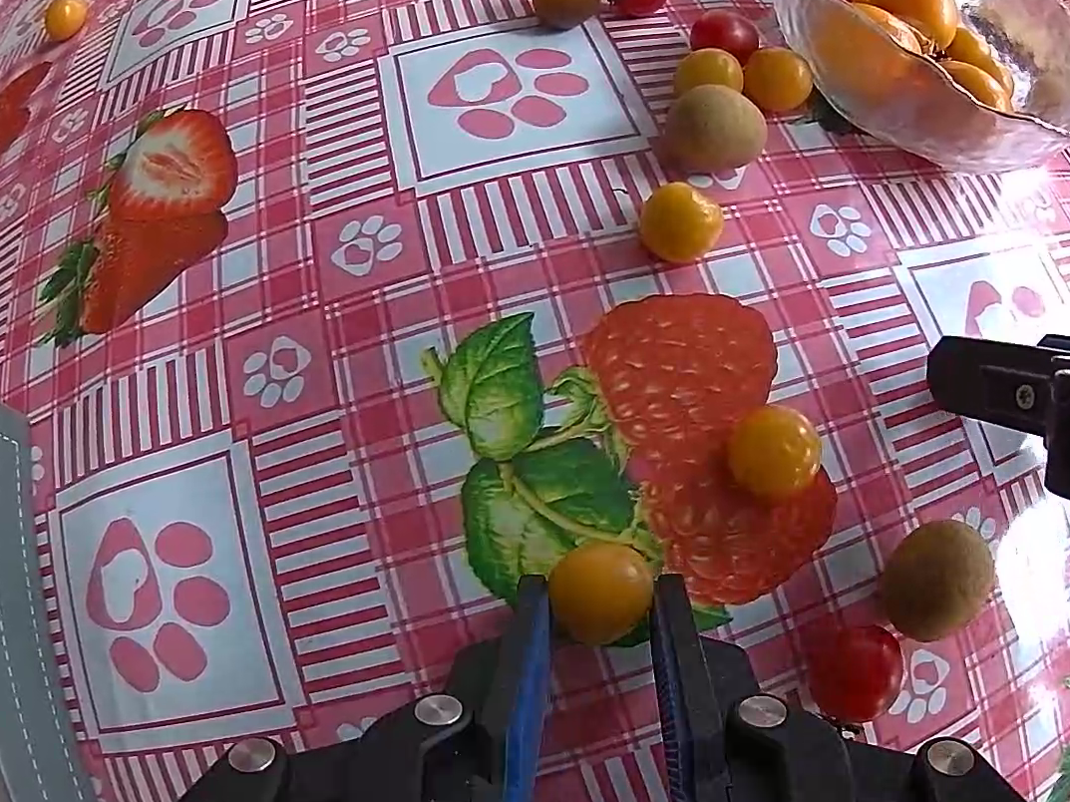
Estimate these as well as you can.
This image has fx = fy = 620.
[request] The kiwi at pixel x=936, y=580 is the goal: which vertical direction on screen gets the small yellow cherry tomato at pixel x=682, y=223 there?
[reply] Down.
[request] quick one: does the kiwi at pixel x=936, y=580 move right or left to get to the small yellow cherry tomato at pixel x=682, y=223?
[reply] Left.
[request] Moving the red tomato at pixel x=726, y=30 toward the kiwi at pixel x=936, y=580: up or down, as seen in the picture?
[reply] Down.
[request] In terms of the image's left and right, which way does the kiwi at pixel x=936, y=580 go to reach the red tomato at pixel x=726, y=30?
[reply] Left.
[request] Is the small yellow cherry tomato at pixel x=682, y=223 less than 2 inches wide from edge to edge? Return a boolean.
[reply] True
